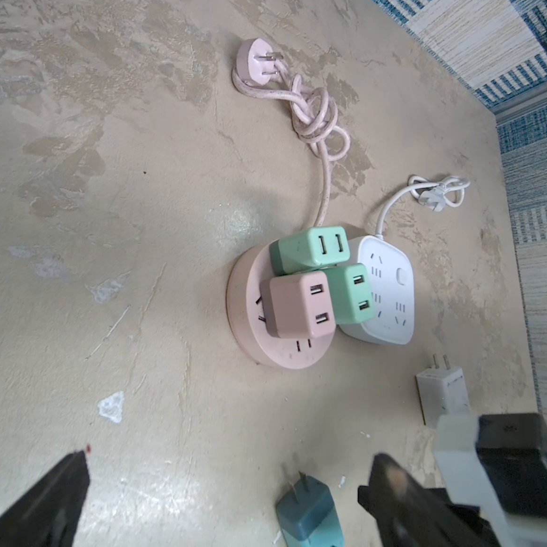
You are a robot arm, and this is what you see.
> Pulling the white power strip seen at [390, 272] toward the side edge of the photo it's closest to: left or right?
right
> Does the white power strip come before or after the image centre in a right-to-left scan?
before
